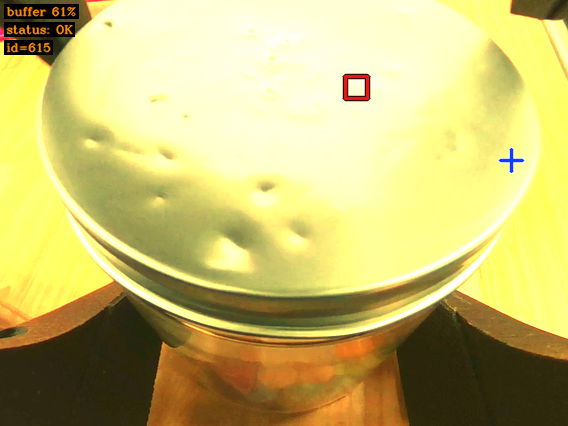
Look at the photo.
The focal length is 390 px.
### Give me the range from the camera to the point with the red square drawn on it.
Looks like 6.7 centimeters.

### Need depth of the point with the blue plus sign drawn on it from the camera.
It's roughly 5.8 centimeters from the lens.

